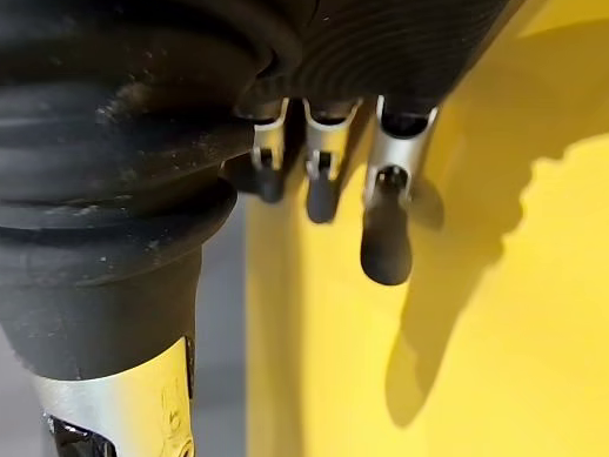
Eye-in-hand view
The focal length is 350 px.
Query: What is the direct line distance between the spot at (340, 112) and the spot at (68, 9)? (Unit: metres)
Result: roughly 0.112 metres
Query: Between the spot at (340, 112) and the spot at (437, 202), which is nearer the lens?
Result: the spot at (340, 112)
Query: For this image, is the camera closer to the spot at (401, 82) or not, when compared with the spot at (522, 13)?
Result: yes
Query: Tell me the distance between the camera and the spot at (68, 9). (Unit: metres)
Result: roughly 0.036 metres
